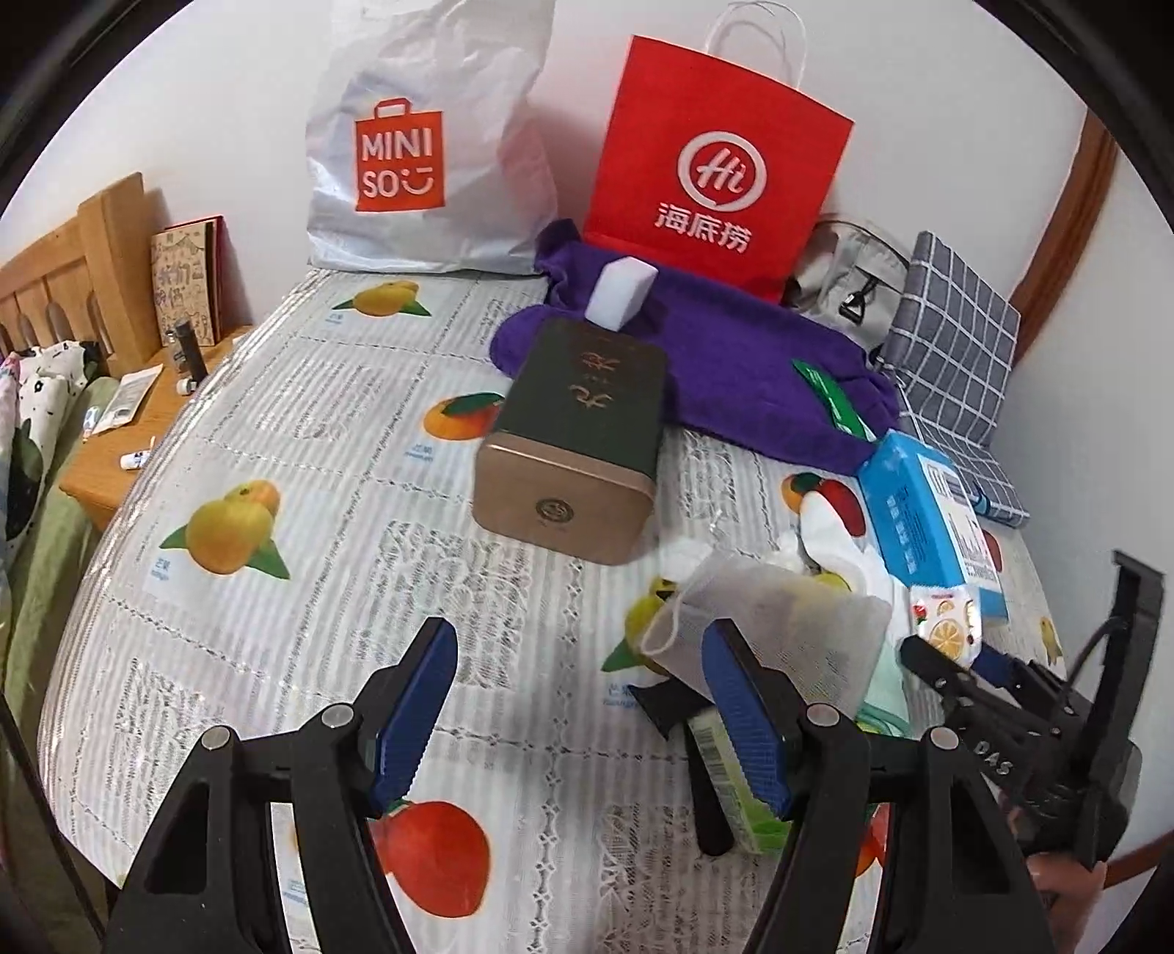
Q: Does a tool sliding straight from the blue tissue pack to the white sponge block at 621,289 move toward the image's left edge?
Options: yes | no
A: yes
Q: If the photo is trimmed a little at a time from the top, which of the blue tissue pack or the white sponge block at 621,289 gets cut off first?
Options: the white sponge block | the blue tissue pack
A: the white sponge block
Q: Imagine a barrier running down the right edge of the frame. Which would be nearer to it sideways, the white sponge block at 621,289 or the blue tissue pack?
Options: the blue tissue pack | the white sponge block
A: the blue tissue pack
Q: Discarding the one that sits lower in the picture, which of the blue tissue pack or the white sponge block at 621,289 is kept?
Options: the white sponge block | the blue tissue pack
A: the white sponge block
